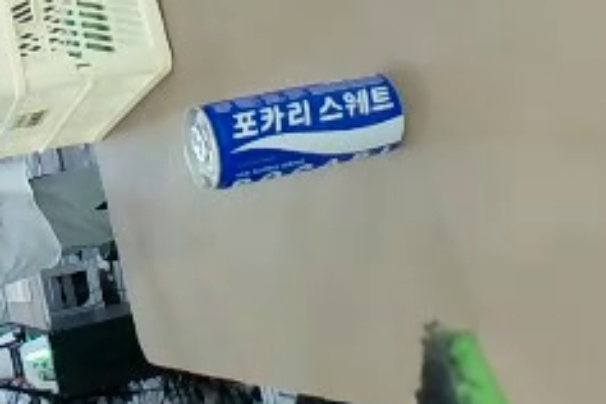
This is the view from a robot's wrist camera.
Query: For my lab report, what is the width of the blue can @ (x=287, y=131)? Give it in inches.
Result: about 2.0 inches
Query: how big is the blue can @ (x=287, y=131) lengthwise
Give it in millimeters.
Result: about 138 millimeters
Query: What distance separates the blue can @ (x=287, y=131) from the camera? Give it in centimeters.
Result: about 54.6 centimeters
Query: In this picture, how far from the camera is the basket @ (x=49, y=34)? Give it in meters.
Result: about 0.918 meters
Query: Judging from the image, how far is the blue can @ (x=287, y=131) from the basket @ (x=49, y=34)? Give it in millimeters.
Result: about 433 millimeters
